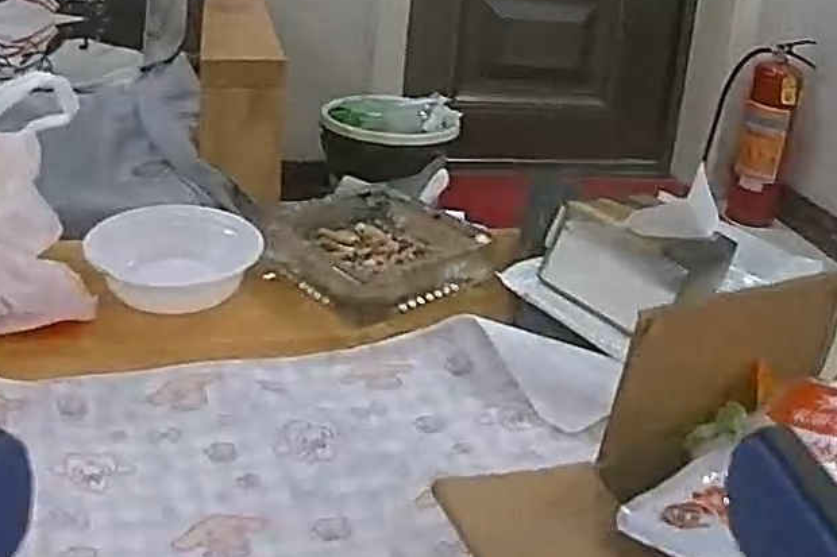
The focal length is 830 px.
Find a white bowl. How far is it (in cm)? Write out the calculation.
Position in the image: (162, 255)
Endpoints: (85, 259), (257, 259)
Size in pixels = 257 - 85 = 172 px
Actual size ~ 13.3 cm
Distance = focal length * actual size / size in pixels = 830 * 13.3 / 172 = 64.2 cm
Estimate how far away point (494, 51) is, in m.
2.213
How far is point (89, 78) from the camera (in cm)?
150.2
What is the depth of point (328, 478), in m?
0.448
